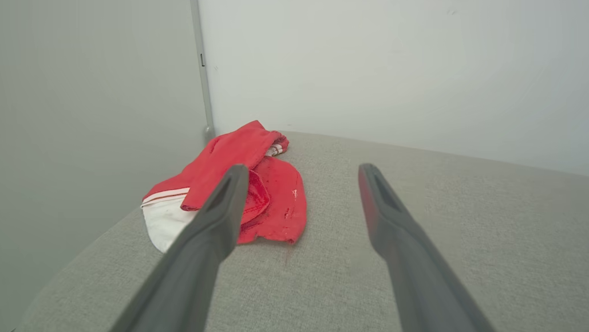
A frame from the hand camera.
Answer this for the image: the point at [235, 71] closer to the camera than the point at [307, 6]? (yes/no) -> No.
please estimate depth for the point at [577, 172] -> 0.608 metres.
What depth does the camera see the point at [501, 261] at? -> 0.269 metres.
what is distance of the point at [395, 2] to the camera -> 0.604 metres.
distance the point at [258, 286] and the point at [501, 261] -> 0.243 metres.
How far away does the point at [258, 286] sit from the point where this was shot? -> 0.265 metres.
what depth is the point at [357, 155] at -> 0.490 metres.
